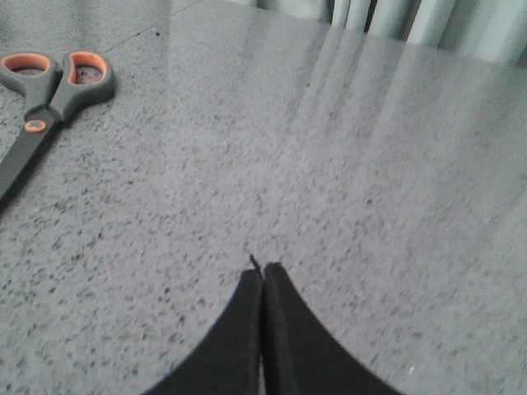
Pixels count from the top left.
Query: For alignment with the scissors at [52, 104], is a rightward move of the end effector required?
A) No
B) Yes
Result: A) No
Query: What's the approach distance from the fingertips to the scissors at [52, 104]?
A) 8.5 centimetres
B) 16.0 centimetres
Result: B) 16.0 centimetres
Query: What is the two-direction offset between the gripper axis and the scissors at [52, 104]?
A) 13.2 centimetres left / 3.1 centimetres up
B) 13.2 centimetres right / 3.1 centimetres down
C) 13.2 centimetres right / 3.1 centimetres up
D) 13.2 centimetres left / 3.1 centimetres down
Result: A) 13.2 centimetres left / 3.1 centimetres up
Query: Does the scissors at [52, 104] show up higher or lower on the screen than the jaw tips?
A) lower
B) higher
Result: B) higher
